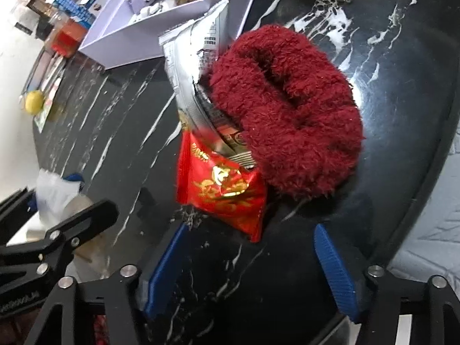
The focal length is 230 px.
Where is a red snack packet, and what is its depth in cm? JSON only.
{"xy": [223, 186], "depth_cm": 12.8}
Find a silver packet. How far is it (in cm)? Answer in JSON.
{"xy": [196, 70], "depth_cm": 12.8}
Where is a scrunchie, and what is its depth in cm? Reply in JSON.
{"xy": [287, 114], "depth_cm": 11.0}
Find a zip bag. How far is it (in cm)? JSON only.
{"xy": [56, 198], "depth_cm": 11.6}
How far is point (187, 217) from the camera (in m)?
0.169
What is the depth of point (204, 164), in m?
0.135
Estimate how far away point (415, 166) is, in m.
0.120
